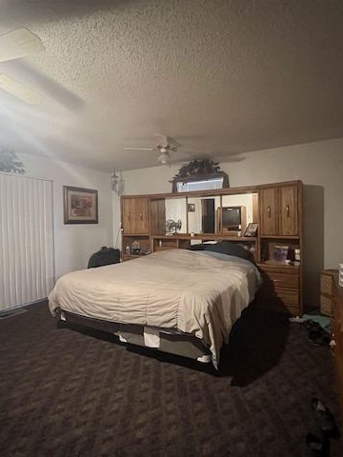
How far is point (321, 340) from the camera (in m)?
2.480
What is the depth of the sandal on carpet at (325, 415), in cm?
148.2
